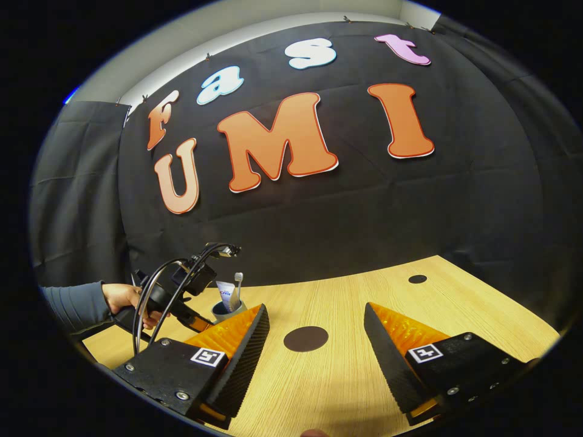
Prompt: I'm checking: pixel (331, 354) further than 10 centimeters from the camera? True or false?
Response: true

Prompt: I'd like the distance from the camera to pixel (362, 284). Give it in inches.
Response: 20.2 inches

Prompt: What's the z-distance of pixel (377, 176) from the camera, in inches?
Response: 20.0 inches

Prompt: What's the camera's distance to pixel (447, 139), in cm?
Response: 40.5 centimeters

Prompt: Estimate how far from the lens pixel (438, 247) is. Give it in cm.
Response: 49.9 centimeters

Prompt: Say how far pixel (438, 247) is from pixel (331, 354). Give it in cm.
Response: 51.0 centimeters

